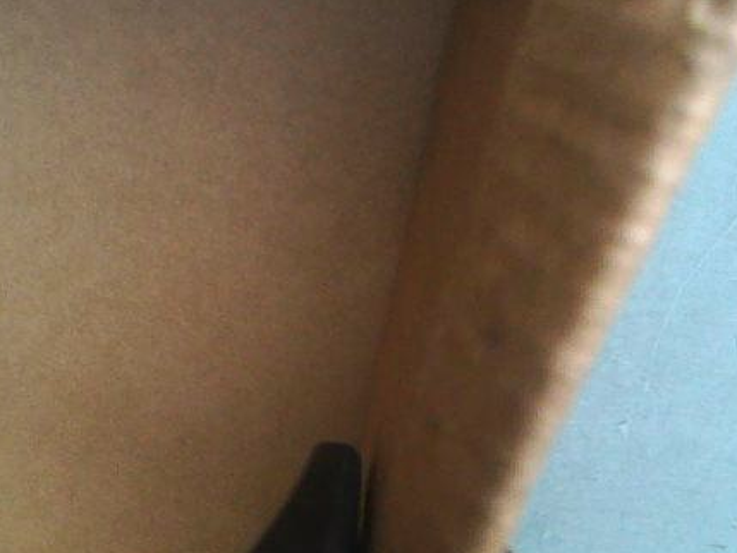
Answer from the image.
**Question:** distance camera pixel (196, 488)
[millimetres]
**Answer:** 179 mm

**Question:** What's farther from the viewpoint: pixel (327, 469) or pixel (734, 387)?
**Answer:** Pixel (734, 387)

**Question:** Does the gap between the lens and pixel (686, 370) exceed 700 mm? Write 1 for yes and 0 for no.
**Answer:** 0

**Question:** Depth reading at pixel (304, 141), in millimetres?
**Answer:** 160 mm

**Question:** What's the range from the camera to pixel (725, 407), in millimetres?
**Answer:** 287 mm

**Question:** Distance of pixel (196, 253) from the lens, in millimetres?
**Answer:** 165 mm

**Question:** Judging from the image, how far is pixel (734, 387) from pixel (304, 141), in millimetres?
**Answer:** 197 mm

